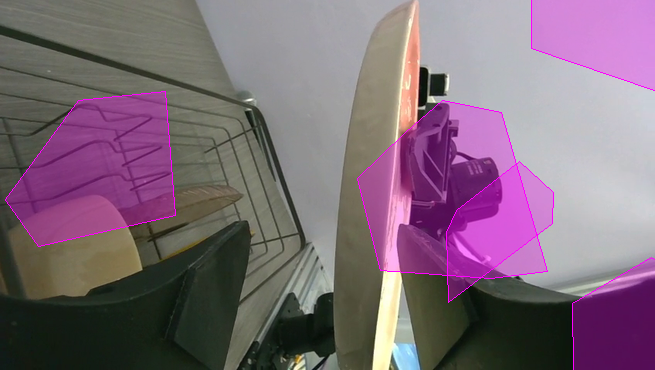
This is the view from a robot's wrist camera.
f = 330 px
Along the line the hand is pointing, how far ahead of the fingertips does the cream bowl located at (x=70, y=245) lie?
roughly 0.022 meters

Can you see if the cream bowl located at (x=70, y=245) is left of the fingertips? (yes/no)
yes

